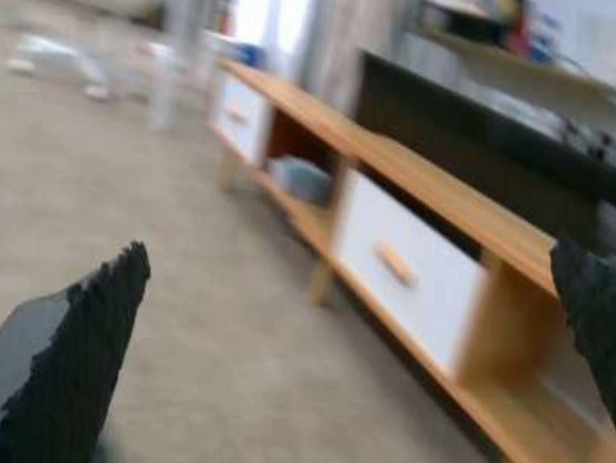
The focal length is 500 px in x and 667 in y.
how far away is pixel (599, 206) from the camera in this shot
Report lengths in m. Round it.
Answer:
Around 1.1 m
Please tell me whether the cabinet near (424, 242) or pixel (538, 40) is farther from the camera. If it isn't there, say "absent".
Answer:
Pixel (538, 40)
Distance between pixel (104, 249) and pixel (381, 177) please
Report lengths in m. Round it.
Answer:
Around 0.7 m
